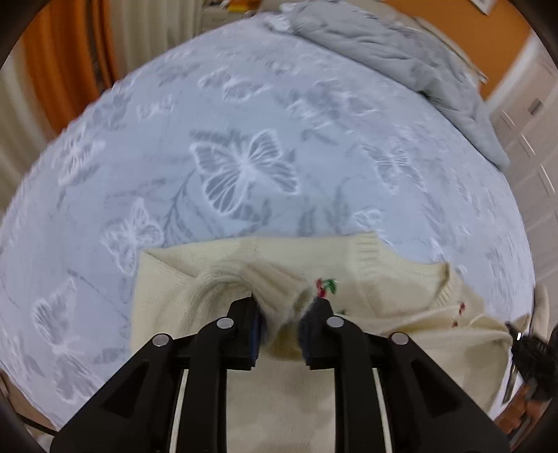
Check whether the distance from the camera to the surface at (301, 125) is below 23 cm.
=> no
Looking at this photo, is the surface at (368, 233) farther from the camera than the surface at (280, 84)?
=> no
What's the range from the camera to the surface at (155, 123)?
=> ~23.9 cm
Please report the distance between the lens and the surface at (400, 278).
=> ~21.4 cm
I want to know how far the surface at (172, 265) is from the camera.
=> ~16.6 cm
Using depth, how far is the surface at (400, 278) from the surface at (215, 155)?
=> ~25.9 cm
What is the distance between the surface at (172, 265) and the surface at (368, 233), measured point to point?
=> ~19.7 cm
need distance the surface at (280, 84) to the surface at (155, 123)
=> ~24.8 cm
